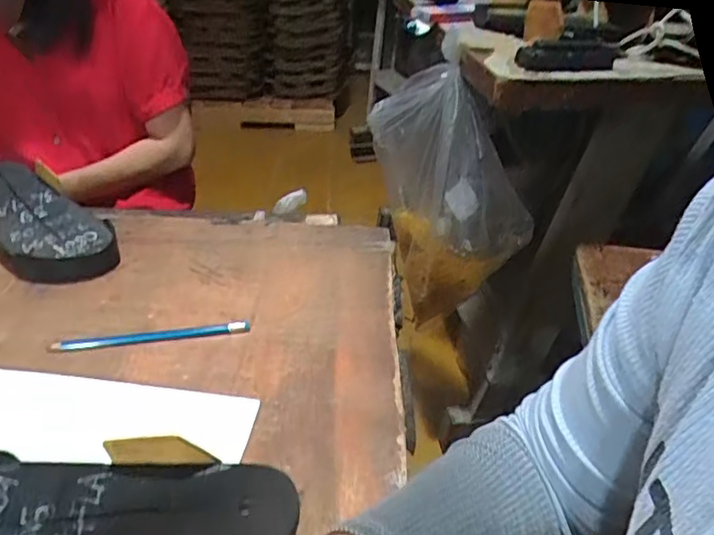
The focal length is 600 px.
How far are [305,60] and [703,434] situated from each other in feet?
8.630

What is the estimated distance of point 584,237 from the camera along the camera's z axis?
93.8 centimetres

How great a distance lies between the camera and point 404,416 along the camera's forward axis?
484 mm

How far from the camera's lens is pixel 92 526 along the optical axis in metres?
0.355

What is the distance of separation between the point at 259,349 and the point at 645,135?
25.28 inches

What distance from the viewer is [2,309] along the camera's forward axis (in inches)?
22.88

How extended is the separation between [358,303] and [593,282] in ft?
0.997

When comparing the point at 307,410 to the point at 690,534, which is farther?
the point at 307,410

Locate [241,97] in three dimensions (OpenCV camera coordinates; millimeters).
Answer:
(-545, -803, 2830)

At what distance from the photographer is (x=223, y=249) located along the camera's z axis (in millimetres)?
698

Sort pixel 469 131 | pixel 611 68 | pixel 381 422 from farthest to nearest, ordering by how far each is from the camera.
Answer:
pixel 469 131, pixel 611 68, pixel 381 422

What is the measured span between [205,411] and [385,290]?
9.40 inches

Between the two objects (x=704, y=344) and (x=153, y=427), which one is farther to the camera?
(x=153, y=427)

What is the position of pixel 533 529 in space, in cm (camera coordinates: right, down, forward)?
(10.0, 14.9, 34.1)

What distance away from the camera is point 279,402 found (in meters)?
0.493

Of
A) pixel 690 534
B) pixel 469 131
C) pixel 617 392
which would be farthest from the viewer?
pixel 469 131

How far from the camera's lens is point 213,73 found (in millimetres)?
2596

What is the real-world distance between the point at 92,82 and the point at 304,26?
5.704ft

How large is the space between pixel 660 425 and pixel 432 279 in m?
0.736

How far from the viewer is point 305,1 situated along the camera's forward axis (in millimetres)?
2351

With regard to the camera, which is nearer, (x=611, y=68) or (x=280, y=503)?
(x=280, y=503)

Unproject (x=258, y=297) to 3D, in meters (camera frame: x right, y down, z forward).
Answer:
(-0.101, 0.031, 0.617)

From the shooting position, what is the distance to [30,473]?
0.388 meters
